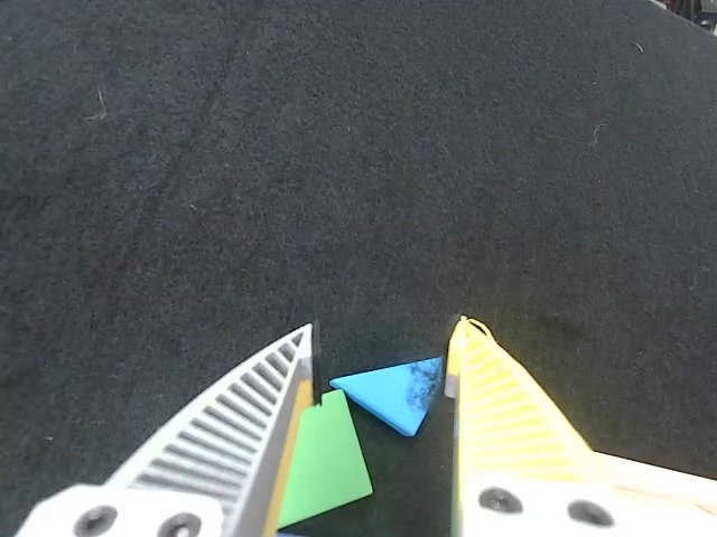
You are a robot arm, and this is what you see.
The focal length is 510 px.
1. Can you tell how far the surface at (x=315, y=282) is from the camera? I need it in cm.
19.5 centimeters
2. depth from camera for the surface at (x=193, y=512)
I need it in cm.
7.0 centimeters
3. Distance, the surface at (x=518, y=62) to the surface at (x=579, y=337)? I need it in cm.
13.9 centimeters
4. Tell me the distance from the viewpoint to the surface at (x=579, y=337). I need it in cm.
21.0 centimeters
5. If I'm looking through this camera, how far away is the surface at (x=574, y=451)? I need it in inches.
3.5 inches
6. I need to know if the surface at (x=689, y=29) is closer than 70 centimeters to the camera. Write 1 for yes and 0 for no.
1
